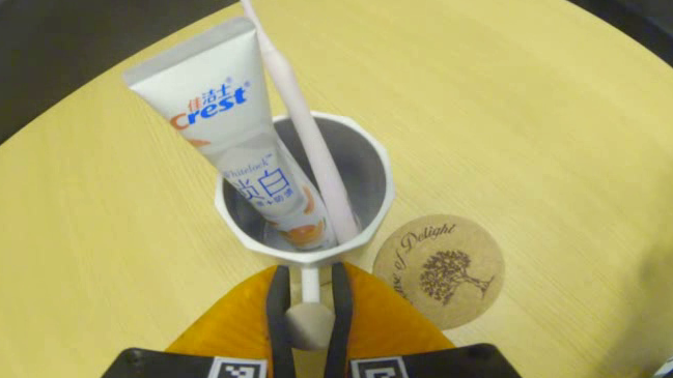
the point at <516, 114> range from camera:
12.2 inches
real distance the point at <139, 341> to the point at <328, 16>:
19.9 inches
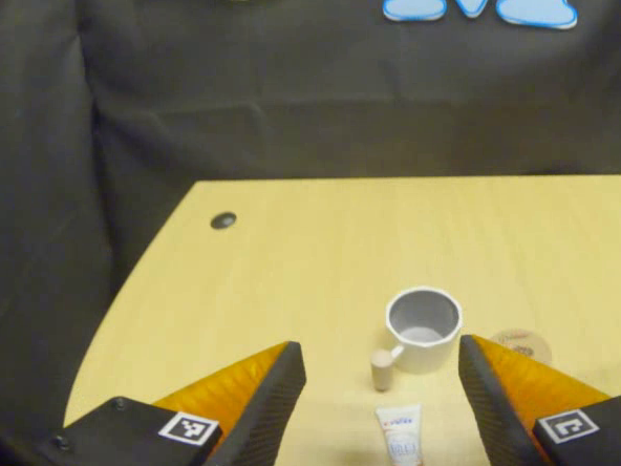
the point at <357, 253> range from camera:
23.0 inches
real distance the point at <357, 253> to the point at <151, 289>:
15.9 inches
